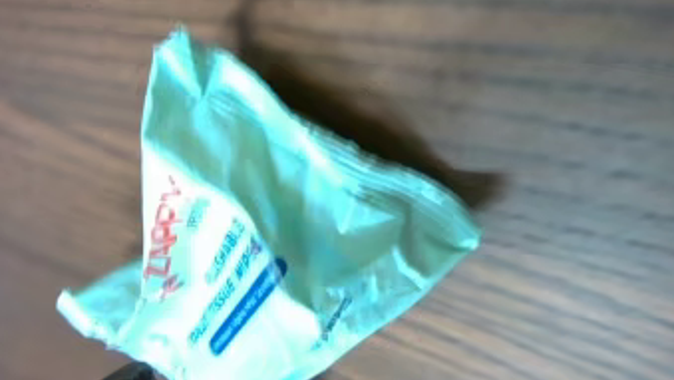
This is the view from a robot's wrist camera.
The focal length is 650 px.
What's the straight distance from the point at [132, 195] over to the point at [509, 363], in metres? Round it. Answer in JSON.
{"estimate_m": 0.13}

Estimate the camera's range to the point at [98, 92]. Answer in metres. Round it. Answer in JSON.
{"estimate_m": 0.20}

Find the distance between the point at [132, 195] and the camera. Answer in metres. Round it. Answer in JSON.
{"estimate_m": 0.22}

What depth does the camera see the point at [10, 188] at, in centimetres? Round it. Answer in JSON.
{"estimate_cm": 25}

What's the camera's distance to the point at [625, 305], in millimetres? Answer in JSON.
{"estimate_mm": 143}

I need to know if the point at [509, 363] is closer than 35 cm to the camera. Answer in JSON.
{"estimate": true}

